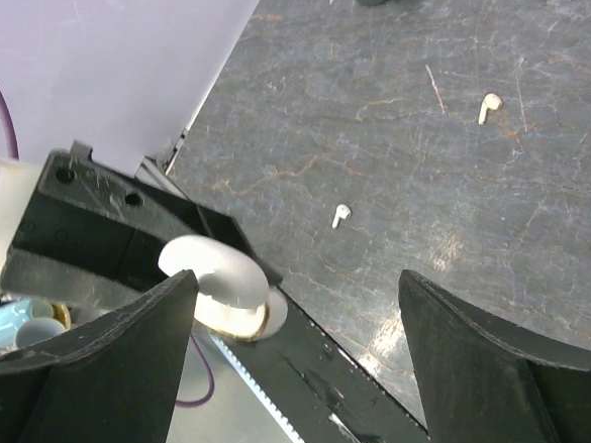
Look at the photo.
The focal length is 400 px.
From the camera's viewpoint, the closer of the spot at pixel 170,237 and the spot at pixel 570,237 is the spot at pixel 170,237.
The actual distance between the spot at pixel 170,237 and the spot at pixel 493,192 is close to 34 cm.
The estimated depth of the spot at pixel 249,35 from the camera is 66 cm.
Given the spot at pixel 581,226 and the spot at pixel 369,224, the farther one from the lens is the spot at pixel 369,224.
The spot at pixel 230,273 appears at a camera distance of 16 cm.
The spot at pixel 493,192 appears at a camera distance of 40 cm.
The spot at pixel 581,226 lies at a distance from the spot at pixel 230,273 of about 35 cm.
